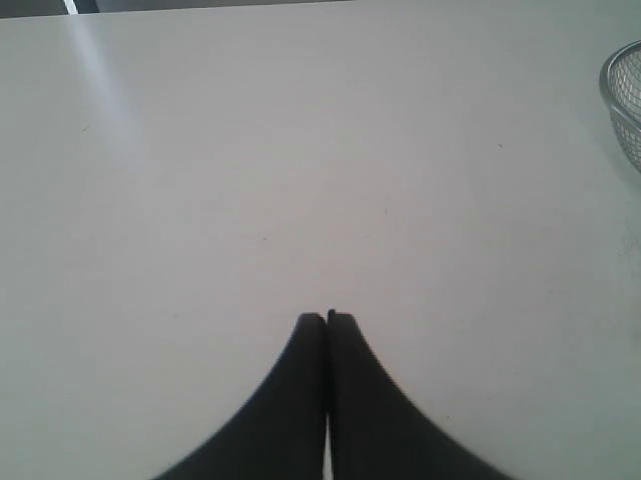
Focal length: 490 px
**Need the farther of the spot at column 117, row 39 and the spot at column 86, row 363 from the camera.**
the spot at column 117, row 39

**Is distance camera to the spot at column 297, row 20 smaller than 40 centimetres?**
no

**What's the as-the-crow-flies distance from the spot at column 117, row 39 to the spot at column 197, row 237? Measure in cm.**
37.0 centimetres

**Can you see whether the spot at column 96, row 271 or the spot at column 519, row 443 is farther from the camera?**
the spot at column 96, row 271

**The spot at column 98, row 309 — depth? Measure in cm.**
28.9 centimetres

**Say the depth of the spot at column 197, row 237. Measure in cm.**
33.1 centimetres

